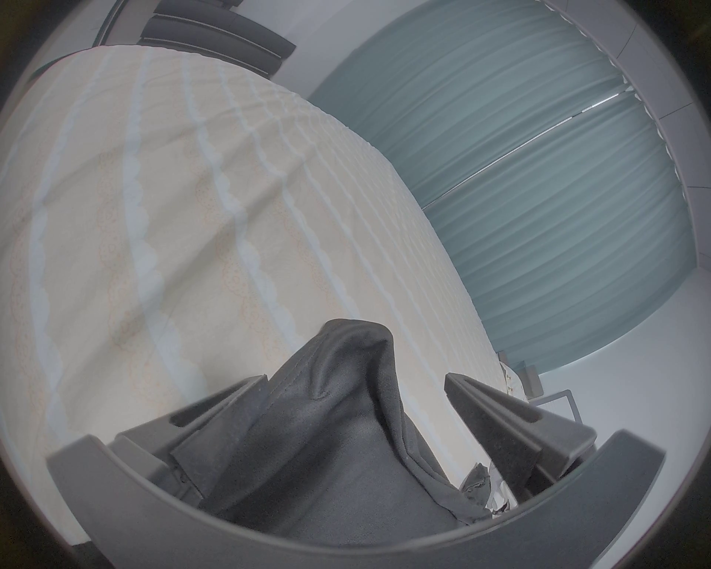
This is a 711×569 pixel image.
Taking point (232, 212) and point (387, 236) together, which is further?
point (387, 236)

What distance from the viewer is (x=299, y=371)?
117 mm

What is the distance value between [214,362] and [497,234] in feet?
5.04

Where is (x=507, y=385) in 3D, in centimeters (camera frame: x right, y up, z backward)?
(92.6, -61.4, -88.5)

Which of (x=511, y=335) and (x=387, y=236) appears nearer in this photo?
(x=387, y=236)

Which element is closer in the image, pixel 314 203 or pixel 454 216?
pixel 314 203

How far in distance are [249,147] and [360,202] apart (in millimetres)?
218

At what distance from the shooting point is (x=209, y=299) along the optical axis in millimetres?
101

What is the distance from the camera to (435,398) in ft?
0.82

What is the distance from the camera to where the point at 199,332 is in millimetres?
90

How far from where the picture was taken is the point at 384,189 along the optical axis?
1.853 ft

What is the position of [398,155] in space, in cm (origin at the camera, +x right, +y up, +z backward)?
(33.5, 99.2, -129.7)

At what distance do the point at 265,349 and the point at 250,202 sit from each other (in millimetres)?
128

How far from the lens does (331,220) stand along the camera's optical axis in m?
0.24

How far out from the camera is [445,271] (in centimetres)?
71.7

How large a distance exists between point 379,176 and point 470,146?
1019 mm

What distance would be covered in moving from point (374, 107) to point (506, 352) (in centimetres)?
232.7

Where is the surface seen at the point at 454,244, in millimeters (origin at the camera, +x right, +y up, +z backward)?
(732, 293, -1295)

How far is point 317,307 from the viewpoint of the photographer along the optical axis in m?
0.17

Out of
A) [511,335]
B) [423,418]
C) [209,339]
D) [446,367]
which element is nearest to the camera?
[209,339]

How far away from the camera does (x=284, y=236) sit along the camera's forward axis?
17.1 cm

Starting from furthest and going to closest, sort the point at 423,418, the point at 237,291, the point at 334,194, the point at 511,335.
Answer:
the point at 511,335 → the point at 334,194 → the point at 423,418 → the point at 237,291

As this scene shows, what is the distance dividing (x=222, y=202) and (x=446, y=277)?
71.0cm
